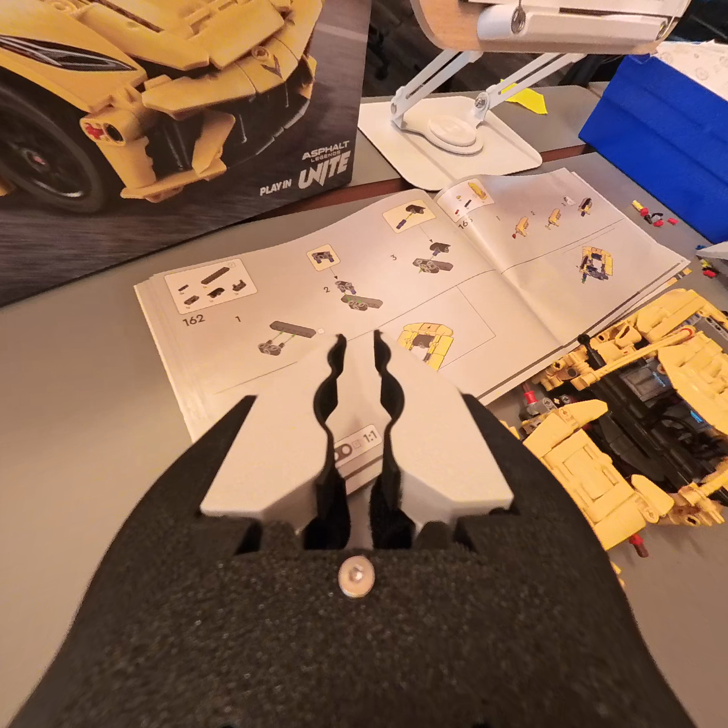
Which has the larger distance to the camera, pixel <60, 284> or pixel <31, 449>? Pixel <60, 284>, by depth.
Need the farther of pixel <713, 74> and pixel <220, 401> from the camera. Farther: pixel <713, 74>
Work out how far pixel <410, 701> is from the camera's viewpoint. The camera is 1.5 in from pixel <410, 701>.
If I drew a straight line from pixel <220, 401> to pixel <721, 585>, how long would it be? That's roughly 13.3 in.
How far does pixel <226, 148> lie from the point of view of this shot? Estimated at 8.1 in.
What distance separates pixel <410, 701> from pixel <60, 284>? ~10.9 in
